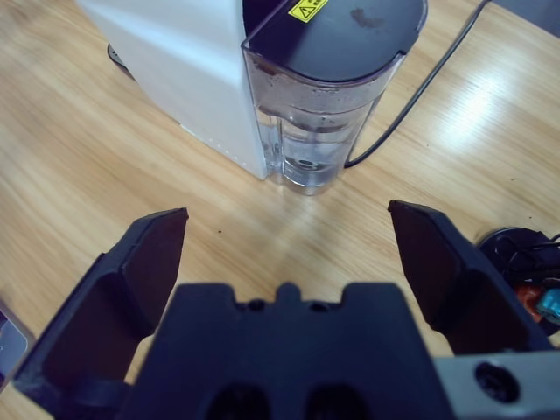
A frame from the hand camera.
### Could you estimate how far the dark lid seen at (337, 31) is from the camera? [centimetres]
Around 13.4 cm.

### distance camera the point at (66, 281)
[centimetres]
I'd say 26.8 cm.

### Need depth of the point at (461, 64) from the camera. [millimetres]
I'd say 334 mm.

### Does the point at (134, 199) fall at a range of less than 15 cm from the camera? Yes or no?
no

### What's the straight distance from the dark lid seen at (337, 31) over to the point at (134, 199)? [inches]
roughly 10.4 in

